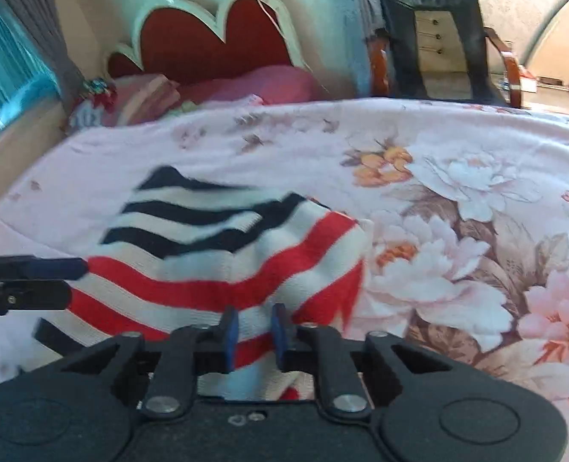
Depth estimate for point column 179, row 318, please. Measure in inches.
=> Approximately 7.0 in.
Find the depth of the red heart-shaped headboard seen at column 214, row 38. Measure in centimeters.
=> I'd say 145.4 cm.
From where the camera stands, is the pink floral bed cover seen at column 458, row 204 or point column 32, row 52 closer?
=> The pink floral bed cover seen at column 458, row 204 is closest.
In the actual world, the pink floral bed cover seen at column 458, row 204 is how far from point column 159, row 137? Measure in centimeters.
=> Around 44.5 cm.
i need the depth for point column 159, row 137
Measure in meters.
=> Somewhere near 0.479 m.
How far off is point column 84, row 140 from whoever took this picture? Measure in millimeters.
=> Approximately 600 mm.
